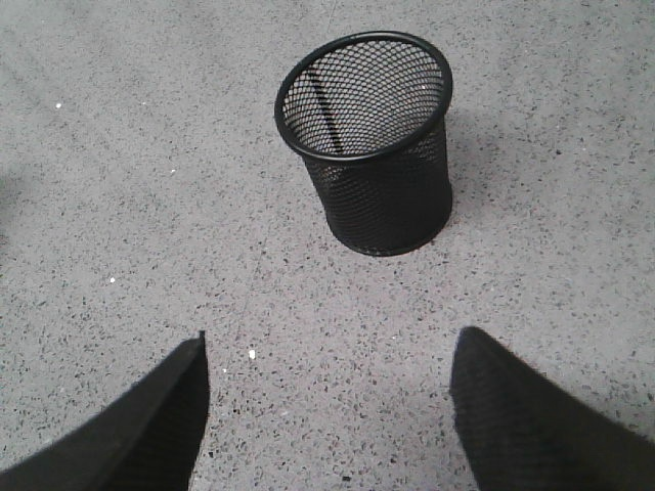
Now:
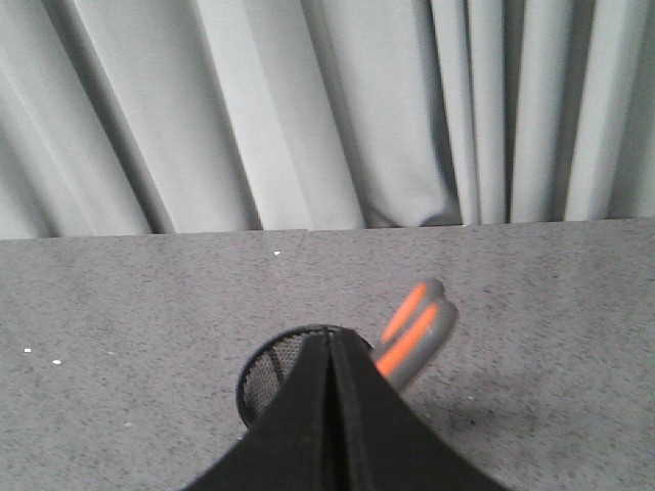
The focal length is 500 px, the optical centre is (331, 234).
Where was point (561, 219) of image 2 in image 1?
out of view
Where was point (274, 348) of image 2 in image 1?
[314, 67]
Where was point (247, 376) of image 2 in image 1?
[285, 99]
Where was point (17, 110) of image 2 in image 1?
out of view
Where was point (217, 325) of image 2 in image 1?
[254, 70]
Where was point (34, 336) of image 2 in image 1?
[65, 93]
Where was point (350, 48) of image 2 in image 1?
out of view
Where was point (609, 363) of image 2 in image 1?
out of view
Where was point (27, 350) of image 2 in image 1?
[61, 107]
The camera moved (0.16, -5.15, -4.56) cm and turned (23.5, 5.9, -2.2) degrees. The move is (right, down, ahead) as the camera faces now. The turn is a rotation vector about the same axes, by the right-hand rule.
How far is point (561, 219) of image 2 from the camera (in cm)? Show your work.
Match in image 1: out of view, so can't triangulate
Depth by eye ≈ 57.5 cm
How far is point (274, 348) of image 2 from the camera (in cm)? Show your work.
Match in image 1: (314, 67)
Lens distortion: small
Without the rotation = (314, 67) rotated by (-23.5, -5.9, 2.2) degrees = (266, 276)
Parallax in y = 276 − 348 = -72 px
Pixels from centre = 276 − 234 = 42 px
Depth = (focal length × move down − pixels from centre × move ahead) / parallax = (500 × (-5.15) − 42 × (-4.56)) / (-72) = (-2575 − (-191.52)) / (-72) = -2383.48 / (-72) = 33.1 cm
